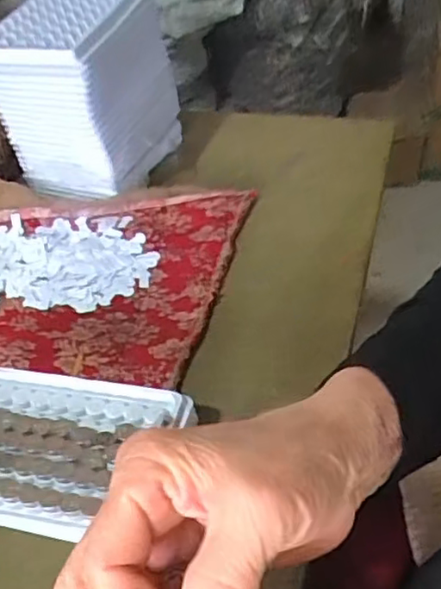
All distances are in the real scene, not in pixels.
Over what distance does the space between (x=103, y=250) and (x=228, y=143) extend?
0.627ft

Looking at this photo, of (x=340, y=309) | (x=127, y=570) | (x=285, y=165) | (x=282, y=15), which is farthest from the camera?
(x=282, y=15)

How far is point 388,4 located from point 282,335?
251.7 cm

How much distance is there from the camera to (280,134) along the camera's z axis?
623 mm

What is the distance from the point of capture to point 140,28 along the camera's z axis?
53.9 centimetres

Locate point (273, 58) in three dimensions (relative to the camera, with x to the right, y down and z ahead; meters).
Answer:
(0.127, -0.574, 1.707)

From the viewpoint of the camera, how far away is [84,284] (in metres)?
0.47

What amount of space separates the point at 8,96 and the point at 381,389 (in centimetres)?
39.6

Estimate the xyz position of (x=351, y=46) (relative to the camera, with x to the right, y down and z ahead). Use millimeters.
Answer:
(354, -659, 1890)

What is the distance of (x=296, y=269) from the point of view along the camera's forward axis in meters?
0.47

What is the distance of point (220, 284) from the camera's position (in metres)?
0.46

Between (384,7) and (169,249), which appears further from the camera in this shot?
(384,7)

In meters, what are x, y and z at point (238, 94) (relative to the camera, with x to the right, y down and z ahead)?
(0.041, -0.508, 1.762)

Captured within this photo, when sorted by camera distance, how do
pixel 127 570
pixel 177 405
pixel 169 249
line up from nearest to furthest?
pixel 127 570 → pixel 177 405 → pixel 169 249

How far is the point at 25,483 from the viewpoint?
30.8cm

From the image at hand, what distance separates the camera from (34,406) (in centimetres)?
35.2

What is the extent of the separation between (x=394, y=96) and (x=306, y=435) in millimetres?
2064

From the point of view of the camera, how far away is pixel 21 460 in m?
0.32

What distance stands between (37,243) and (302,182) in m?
0.24

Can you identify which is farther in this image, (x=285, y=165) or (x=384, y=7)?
(x=384, y=7)

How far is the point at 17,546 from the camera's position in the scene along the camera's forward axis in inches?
12.49

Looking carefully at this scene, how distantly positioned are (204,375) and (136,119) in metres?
0.24
